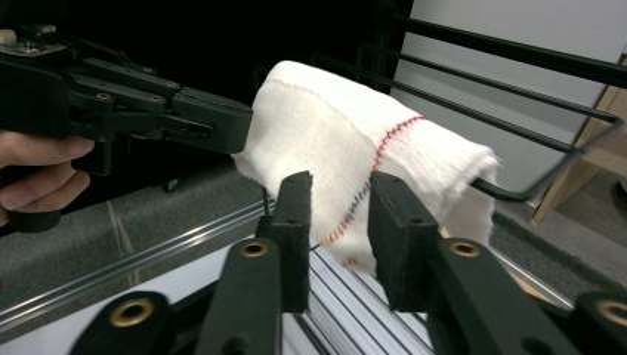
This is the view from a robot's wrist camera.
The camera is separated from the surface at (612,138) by 1.04 m.
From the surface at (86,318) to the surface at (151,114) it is 0.32 m.
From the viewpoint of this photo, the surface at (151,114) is 0.17 m away.
